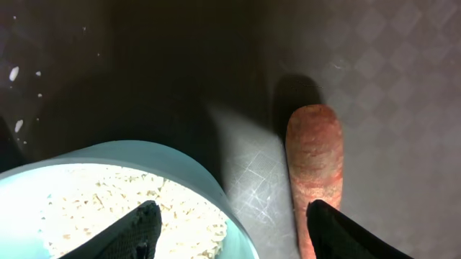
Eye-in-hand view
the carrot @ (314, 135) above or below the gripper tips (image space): Above.
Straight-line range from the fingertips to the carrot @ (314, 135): 4.8 centimeters.
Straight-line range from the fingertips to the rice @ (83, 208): 8.1 centimeters.
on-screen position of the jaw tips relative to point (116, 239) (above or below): Above.
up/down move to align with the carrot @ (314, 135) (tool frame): Up 2.5 centimeters.
